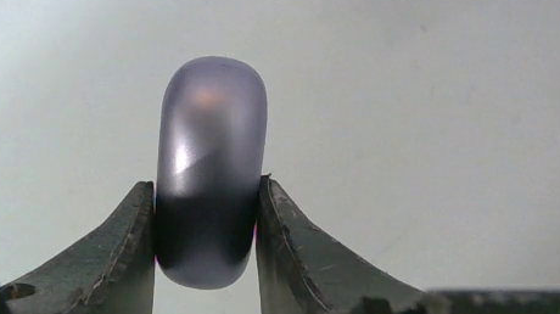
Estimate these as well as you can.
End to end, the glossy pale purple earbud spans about 5.9 cm.
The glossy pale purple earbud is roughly 2.5 cm across.
